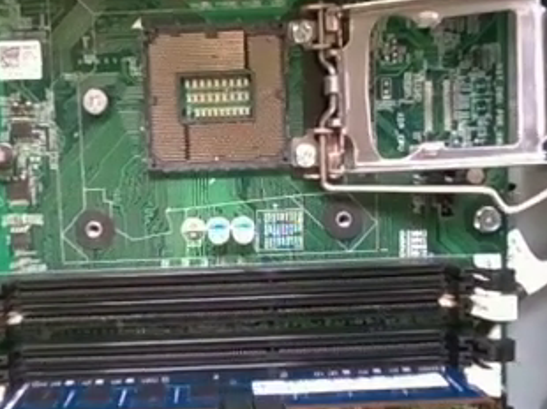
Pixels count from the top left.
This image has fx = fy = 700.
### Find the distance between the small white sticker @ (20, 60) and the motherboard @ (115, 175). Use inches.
Looks like 1.7 inches.

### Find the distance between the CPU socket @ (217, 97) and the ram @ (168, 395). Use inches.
Looks like 3.4 inches.

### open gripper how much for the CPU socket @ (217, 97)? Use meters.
Probably around 0.040 meters.

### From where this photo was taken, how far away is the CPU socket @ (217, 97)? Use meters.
Around 0.206 meters.

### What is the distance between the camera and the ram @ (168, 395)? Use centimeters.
Looks like 19.7 centimeters.

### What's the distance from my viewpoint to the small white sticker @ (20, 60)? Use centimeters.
It's 20.6 centimeters away.

